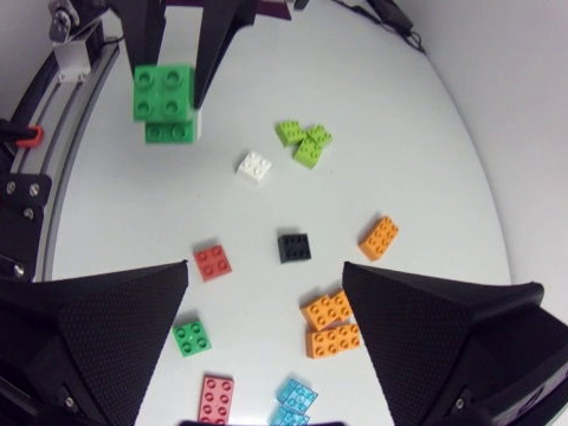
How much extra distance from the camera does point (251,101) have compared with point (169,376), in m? 0.161 meters
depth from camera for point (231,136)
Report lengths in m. 0.353 meters
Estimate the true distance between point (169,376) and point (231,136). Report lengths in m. 0.309 meters
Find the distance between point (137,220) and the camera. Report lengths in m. 0.273 meters
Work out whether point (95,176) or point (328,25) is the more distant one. point (328,25)
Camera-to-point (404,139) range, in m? 0.481 meters
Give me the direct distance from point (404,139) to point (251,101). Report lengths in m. 0.304 meters
